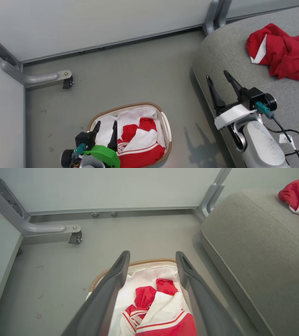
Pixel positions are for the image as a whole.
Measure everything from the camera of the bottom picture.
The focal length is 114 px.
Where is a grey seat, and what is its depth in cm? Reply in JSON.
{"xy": [257, 245], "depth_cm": 33.6}
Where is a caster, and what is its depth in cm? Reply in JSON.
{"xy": [76, 237], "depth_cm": 47.6}
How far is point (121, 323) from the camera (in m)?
0.304
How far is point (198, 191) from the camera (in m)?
0.658
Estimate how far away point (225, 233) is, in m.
0.427
